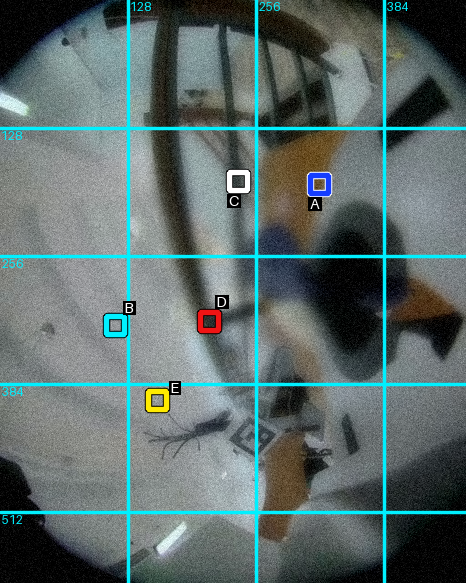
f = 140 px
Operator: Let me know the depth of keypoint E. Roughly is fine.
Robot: 368 centimeters
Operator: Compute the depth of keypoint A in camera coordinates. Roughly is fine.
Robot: 20 centimeters
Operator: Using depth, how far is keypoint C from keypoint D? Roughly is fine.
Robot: 60 centimeters
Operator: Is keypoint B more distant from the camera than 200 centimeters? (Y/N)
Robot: Y
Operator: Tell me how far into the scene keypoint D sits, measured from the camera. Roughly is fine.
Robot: 66 centimeters
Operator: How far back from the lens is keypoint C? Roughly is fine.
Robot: 40 centimeters
